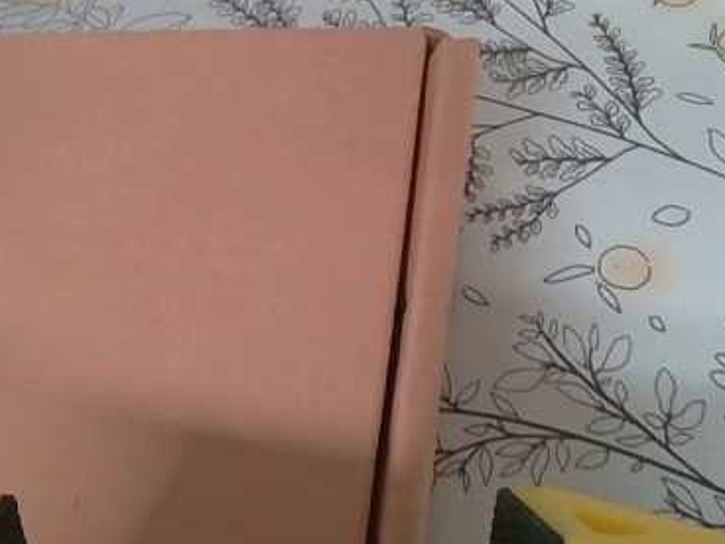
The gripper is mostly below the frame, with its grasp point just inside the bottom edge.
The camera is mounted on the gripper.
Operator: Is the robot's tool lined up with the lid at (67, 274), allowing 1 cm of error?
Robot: No
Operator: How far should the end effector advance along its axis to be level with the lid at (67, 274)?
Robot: 3.5 cm
